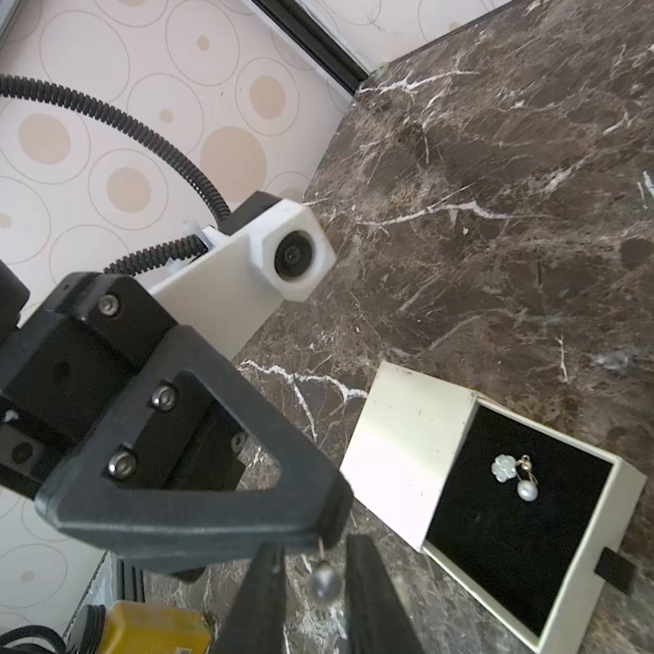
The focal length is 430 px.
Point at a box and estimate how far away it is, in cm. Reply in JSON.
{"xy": [521, 550], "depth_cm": 18.5}
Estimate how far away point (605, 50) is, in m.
0.289
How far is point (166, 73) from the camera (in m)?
0.598
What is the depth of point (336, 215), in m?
0.520
